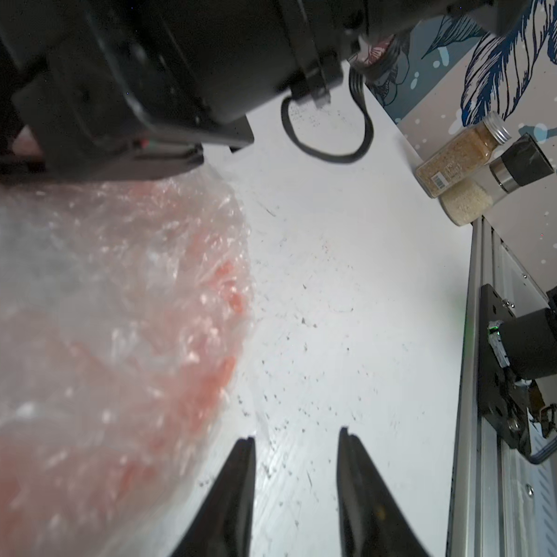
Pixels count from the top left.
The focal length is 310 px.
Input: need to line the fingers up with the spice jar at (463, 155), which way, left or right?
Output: right
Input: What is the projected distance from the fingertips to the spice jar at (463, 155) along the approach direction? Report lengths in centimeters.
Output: ~37.4 centimeters
